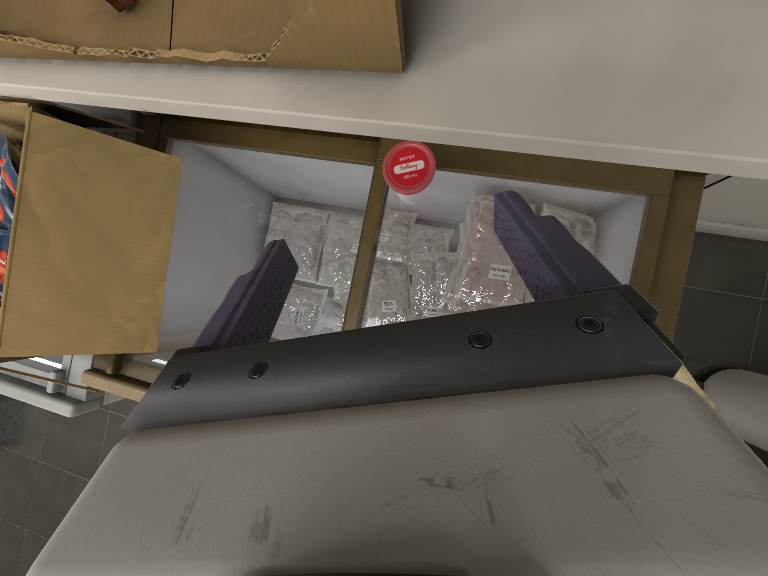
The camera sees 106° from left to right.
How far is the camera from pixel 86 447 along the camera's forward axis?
160.1cm

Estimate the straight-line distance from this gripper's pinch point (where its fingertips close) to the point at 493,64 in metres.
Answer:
0.138

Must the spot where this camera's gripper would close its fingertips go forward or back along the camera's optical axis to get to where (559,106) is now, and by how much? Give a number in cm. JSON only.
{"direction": "forward", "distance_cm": 2.6}

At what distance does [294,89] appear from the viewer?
206 mm

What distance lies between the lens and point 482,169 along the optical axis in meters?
0.458

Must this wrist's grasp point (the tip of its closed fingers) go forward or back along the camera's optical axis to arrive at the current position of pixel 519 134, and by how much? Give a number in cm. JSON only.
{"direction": "forward", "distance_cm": 3.0}

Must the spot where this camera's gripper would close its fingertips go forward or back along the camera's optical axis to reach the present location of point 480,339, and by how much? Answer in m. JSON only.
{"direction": "back", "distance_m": 0.091}

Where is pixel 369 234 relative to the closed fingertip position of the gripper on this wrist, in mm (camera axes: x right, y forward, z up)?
(-26, 335, 62)

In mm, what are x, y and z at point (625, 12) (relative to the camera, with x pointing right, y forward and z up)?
(144, 172, 165)

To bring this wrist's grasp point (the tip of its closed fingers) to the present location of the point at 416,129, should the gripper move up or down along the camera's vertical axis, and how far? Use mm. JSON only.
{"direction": "up", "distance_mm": 79}

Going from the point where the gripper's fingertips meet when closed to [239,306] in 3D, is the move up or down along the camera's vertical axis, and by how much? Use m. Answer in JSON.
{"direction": "down", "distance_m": 0.035}

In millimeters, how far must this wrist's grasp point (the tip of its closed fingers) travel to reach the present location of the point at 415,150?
291

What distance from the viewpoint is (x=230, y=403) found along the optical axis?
62mm

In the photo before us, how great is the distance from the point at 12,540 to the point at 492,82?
3.113 m

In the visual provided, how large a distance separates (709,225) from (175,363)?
1626 millimetres

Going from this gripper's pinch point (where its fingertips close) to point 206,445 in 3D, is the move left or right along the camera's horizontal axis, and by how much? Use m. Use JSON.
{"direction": "left", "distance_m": 0.035}

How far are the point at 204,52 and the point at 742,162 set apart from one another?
0.356 meters

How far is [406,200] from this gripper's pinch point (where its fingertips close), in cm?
32.1

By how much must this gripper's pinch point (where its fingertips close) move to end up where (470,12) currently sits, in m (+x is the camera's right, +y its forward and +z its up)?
(0.055, 0.037, 0.151)

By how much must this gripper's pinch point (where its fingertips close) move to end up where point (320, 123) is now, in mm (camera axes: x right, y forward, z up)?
(-48, 61, 93)
